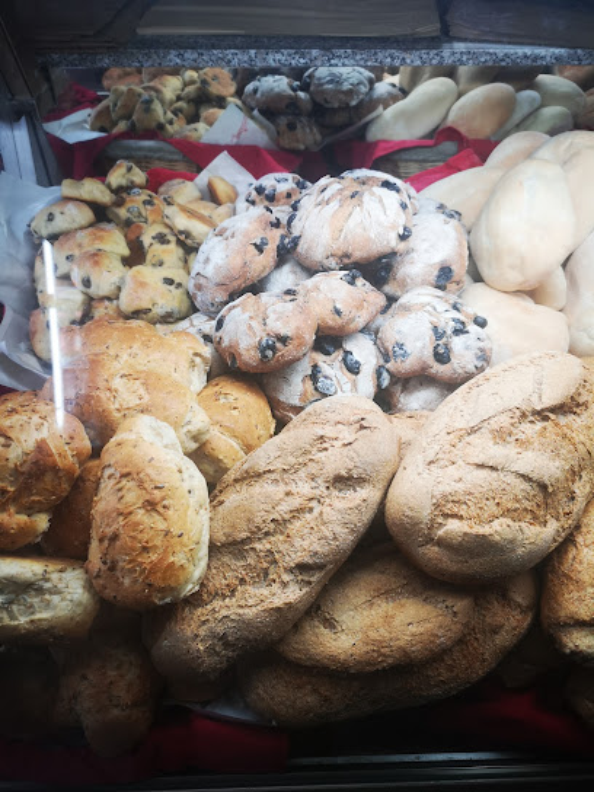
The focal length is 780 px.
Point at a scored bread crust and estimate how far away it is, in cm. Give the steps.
Pixel: (280, 536)
Endpoints: (175, 676), (373, 405)
Apparent size = √((373 − 175)² + (676 − 405)²) = 336 px
Actual size ≈ 22.7 cm
Distance from the camera = focal length × actual size / apparent size = 780 × 22.7 / 336 = 52.7 cm
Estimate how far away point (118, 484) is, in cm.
50.4
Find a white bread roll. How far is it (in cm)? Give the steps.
Pixel: (147, 519)
Endpoints: (147, 607), (149, 415)
Apparent size = √((149 − 147)² + (607 − 415)²) = 192 px
Actual size ≈ 12.3 cm
Distance from the camera = focal length × actual size / apparent size = 780 × 12.3 / 192 = 50.0 cm
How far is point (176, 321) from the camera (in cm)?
64.7
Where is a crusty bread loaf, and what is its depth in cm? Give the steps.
Pixel: (395, 683)
Endpoints: (258, 712), (529, 622)
Apparent size = √((529 − 258)² + (712 − 622)²) = 286 px
Actual size ≈ 20.4 cm
Distance from the camera = focal length × actual size / apparent size = 780 × 20.4 / 286 = 55.6 cm
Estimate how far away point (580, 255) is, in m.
0.654
